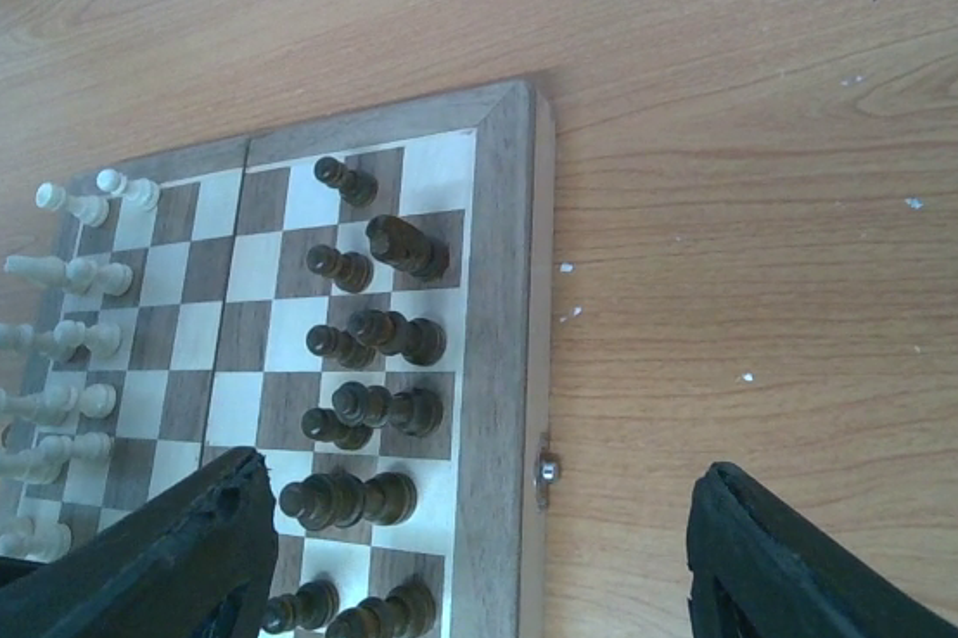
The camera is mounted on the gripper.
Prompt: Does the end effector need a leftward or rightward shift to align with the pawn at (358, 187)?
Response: left

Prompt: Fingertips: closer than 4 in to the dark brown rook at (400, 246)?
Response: no

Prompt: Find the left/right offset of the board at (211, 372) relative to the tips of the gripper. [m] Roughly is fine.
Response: left: 0.12 m

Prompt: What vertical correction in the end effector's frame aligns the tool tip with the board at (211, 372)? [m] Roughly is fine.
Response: down: 0.11 m

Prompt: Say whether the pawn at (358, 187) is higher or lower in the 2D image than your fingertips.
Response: higher

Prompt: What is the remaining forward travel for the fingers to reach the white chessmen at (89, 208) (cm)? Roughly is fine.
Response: 25 cm

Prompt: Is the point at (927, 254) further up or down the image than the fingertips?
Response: up

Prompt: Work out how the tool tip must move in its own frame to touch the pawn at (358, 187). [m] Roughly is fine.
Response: left: 0.05 m, down: 0.03 m and forward: 0.18 m

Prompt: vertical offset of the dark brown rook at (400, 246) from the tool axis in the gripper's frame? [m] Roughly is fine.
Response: down: 0.03 m

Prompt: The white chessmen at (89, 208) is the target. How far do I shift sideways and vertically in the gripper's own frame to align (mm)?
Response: left: 210 mm and down: 70 mm

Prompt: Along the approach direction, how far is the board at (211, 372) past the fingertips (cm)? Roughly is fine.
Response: 16 cm

